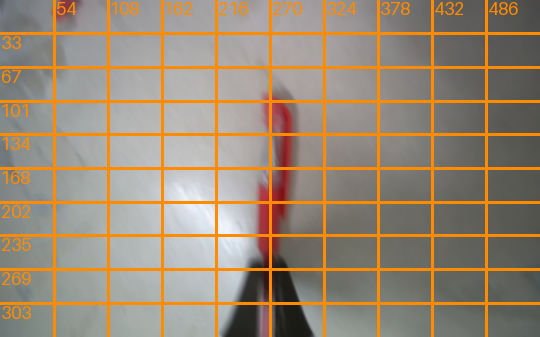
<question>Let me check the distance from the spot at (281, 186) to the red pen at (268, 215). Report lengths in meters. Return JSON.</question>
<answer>{"value_m": 0.015}</answer>
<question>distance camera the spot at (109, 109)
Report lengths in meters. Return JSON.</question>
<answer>{"value_m": 0.104}</answer>
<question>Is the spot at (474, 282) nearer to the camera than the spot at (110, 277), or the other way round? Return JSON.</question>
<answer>{"value": "spot at (474, 282)"}</answer>
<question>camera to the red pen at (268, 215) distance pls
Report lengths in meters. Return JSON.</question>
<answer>{"value_m": 0.091}</answer>
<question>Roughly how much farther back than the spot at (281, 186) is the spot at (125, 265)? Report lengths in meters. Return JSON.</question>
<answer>{"value_m": 0.025}</answer>
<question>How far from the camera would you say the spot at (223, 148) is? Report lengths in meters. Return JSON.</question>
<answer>{"value_m": 0.096}</answer>
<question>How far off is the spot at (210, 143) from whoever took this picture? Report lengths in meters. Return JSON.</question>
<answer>{"value_m": 0.097}</answer>
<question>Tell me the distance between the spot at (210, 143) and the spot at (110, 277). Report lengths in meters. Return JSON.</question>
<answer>{"value_m": 0.108}</answer>
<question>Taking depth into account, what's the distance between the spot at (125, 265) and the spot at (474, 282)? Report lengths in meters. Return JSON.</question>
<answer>{"value_m": 0.185}</answer>
